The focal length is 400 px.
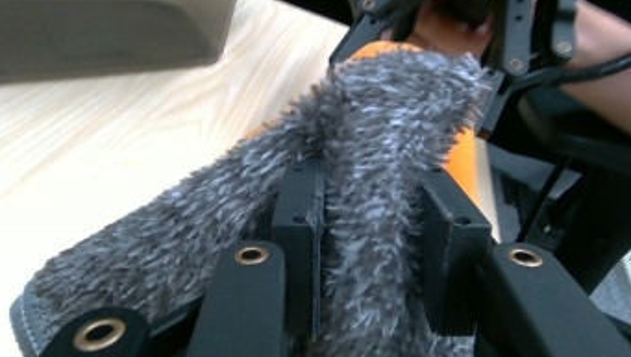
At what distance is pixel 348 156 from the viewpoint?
99 mm

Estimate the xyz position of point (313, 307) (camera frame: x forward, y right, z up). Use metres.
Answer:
(0.081, 0.000, -0.026)

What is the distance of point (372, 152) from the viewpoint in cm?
9.7

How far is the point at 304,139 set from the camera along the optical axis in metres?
0.119

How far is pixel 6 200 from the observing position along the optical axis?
207mm

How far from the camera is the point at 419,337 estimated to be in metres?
0.086

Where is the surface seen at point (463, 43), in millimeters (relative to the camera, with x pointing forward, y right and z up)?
(221, 84, 76)

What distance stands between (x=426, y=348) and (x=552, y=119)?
327 millimetres

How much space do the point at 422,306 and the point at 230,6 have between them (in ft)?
0.972

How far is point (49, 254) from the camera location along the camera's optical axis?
0.193 meters

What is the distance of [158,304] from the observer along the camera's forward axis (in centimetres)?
9.9

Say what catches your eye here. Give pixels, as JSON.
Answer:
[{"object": "ball", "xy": [463, 152]}]

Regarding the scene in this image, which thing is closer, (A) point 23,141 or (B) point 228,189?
(B) point 228,189

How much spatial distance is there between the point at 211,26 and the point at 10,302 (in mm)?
230

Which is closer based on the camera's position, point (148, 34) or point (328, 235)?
point (328, 235)

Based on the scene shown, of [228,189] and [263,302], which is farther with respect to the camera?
[228,189]

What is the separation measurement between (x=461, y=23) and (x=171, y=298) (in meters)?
0.204

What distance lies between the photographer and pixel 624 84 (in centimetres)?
30.5
